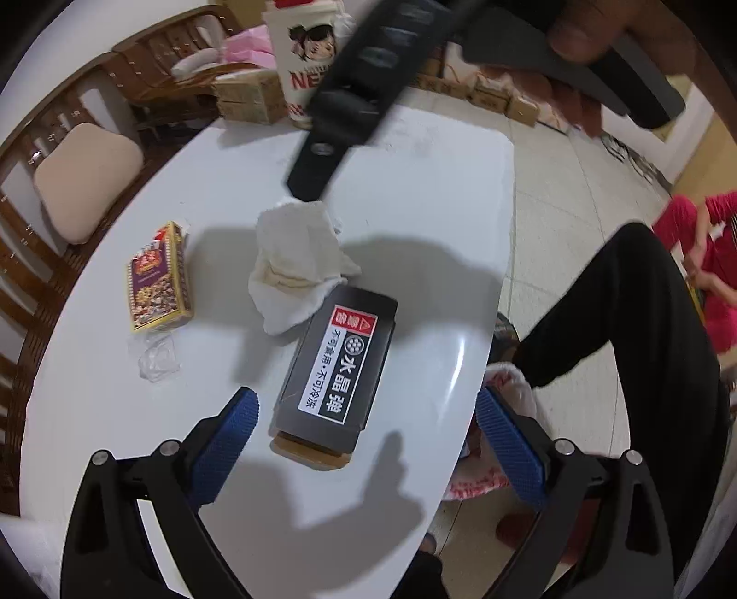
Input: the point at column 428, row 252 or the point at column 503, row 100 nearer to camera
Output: The point at column 428, row 252
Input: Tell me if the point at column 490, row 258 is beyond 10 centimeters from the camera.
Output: Yes
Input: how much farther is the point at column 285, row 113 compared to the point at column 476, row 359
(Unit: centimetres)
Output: 14.1 centimeters
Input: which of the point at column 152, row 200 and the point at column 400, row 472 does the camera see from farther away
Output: The point at column 152, row 200
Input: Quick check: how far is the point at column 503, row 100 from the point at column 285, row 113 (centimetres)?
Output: 178.1 centimeters
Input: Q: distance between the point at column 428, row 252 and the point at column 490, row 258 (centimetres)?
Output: 5.8 centimeters
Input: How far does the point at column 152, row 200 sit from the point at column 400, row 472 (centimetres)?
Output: 41.7 centimeters
